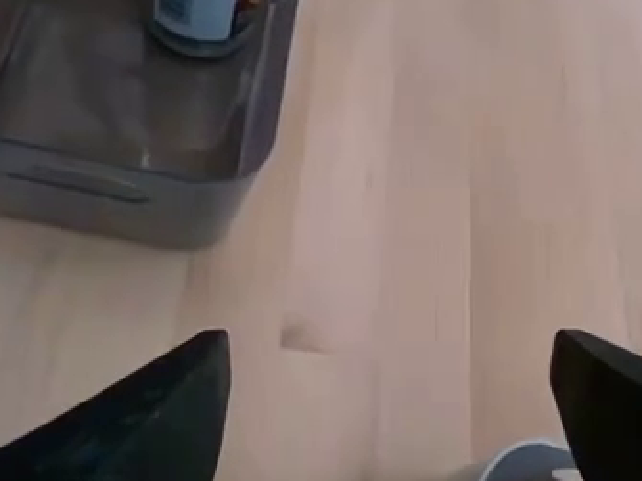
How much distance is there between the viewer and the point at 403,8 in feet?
1.289

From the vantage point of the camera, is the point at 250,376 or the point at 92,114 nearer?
the point at 250,376

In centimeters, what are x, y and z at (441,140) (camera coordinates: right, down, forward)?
(6.9, -5.7, 35.7)

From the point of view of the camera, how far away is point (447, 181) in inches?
13.67

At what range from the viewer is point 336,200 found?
32.5 cm

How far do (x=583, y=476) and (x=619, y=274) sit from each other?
0.922ft

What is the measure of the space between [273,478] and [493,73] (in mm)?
273

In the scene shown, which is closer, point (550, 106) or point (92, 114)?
point (92, 114)

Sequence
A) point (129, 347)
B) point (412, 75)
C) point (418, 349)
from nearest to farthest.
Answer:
1. point (129, 347)
2. point (418, 349)
3. point (412, 75)

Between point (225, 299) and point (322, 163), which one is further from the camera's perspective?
point (322, 163)

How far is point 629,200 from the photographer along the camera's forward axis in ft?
1.226

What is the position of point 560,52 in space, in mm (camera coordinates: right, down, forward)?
(160, -125, 411)

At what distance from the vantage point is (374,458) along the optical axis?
276mm

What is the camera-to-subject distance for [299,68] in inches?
13.94

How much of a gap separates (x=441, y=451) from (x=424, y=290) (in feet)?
0.259

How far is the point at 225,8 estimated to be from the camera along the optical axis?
0.976 ft

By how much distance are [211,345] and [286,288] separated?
0.665 feet

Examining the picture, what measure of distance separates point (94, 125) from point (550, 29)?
30.1cm

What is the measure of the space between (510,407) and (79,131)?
250mm

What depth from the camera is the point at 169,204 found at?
0.784ft

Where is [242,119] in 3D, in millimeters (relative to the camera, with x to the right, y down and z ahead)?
(-41, -63, 330)

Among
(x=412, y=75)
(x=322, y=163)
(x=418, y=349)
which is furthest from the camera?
(x=412, y=75)

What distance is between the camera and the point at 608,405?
0.295ft
